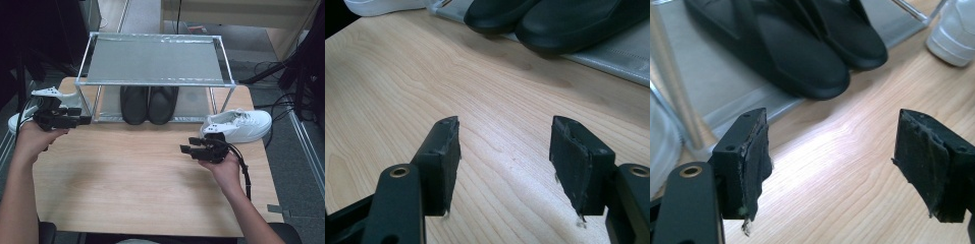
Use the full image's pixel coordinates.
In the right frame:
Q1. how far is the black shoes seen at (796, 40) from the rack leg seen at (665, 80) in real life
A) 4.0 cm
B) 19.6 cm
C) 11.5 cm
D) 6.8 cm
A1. B)

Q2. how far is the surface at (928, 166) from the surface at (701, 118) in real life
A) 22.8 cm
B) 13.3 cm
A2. A)

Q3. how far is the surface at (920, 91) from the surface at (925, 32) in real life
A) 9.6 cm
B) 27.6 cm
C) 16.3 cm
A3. C)

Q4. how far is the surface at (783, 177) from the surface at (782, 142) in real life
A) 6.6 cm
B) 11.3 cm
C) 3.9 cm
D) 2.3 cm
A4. C)

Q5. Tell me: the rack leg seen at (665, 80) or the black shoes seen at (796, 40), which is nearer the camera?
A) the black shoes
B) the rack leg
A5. B)

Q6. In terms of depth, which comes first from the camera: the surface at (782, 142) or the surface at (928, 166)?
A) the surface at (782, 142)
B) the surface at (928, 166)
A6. B)

